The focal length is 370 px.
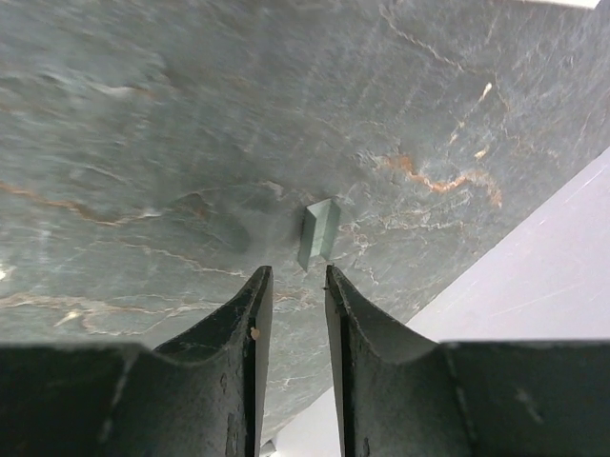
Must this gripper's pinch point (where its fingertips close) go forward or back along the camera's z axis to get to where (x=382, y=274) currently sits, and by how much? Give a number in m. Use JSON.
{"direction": "forward", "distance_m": 0.097}

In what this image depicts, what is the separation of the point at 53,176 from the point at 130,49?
0.035m

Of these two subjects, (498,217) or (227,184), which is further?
(498,217)

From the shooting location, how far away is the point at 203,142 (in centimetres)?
10.4

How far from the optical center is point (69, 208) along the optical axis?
3.74 inches

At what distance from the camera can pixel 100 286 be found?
0.119 metres

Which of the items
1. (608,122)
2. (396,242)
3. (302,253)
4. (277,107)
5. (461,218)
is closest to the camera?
(277,107)

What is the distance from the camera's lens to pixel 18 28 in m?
0.067

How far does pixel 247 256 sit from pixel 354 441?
8.6cm

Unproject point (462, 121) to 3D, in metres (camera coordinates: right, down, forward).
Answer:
(0.074, -0.050, 0.172)

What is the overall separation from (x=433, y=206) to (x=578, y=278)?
234mm

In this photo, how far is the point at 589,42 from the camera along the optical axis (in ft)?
0.614

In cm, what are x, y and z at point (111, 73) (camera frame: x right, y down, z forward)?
(-4.2, -3.4, 8.0)

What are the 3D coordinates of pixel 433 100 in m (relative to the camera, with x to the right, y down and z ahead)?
(0.052, -0.052, 0.149)

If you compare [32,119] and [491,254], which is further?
[491,254]

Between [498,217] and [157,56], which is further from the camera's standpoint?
[498,217]

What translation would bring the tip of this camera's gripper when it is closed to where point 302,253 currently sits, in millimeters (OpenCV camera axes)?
(2, -7, 22)

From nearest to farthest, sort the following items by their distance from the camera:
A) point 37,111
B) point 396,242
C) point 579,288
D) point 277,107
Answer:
point 37,111 < point 277,107 < point 396,242 < point 579,288

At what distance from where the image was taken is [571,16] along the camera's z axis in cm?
16.3

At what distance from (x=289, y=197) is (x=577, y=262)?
34.5 centimetres

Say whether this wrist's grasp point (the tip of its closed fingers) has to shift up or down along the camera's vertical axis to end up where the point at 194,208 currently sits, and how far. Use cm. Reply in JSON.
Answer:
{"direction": "up", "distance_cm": 2.5}

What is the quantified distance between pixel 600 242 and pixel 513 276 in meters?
0.083

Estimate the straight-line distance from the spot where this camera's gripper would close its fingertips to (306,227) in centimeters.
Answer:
2.1

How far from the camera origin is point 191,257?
13.3 centimetres

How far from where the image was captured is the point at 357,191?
164 millimetres

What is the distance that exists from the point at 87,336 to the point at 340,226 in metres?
0.111

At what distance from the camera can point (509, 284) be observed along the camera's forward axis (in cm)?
37.1
